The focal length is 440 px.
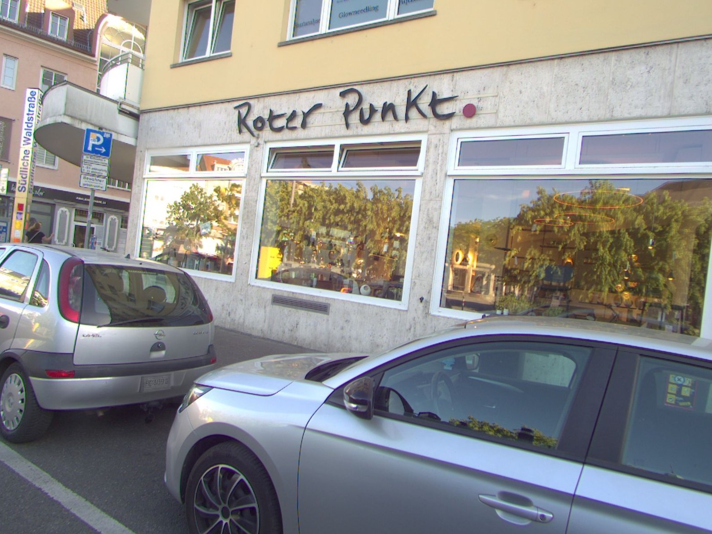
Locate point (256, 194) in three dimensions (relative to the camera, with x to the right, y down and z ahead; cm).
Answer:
(-185, -130, 826)

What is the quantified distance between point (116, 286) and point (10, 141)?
1000 inches

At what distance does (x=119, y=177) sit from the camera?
1547 centimetres

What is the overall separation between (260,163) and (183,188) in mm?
3751

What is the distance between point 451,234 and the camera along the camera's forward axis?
667cm

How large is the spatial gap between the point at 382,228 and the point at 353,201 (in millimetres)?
4296

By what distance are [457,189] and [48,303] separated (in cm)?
533

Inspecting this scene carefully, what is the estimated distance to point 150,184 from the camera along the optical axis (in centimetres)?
1019

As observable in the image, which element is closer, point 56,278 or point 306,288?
point 56,278

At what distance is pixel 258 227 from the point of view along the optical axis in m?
8.25

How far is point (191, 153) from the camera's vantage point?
935 cm

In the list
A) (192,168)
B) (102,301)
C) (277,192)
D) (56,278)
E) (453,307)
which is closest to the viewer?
(56,278)

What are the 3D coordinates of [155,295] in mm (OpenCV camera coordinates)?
(-1740, 237, 3788)

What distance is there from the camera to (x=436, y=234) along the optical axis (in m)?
6.43

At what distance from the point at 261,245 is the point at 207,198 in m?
4.29

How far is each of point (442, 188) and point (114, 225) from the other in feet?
80.4

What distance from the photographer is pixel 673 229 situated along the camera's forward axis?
10.6 meters

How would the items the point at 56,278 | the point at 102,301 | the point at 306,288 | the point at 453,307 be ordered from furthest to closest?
1. the point at 306,288
2. the point at 453,307
3. the point at 102,301
4. the point at 56,278

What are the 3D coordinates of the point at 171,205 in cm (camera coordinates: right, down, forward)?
(-454, -144, 1081)

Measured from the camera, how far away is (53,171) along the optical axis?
2367cm

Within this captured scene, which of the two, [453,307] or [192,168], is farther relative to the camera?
[192,168]

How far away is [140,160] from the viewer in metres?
10.1

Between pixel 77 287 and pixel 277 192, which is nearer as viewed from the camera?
pixel 77 287
